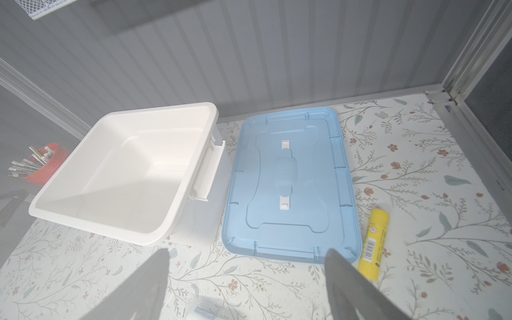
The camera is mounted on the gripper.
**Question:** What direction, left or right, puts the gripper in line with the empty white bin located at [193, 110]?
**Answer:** left

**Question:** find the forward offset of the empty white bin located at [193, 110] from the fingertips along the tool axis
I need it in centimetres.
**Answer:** 28.8

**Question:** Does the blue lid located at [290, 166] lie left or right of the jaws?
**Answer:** right

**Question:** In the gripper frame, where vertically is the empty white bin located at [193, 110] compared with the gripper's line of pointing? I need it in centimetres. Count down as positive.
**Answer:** -0.4

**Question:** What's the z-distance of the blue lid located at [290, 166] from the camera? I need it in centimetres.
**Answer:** 40.0

